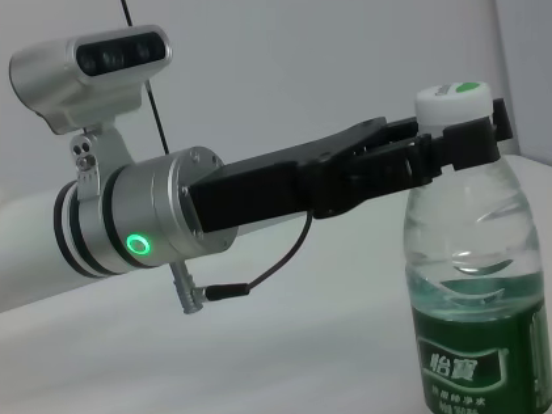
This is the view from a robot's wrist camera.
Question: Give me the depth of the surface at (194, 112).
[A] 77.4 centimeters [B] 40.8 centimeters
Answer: [A]

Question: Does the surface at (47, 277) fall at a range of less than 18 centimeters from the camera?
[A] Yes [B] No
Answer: [B]

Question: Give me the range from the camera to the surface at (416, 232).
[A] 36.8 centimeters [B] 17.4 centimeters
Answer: [A]

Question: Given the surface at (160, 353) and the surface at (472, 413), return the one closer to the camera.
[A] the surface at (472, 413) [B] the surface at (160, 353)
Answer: [A]

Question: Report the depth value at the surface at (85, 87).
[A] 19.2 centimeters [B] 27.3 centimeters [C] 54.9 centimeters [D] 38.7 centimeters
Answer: [D]

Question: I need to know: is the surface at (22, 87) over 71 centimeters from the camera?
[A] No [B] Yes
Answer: [A]

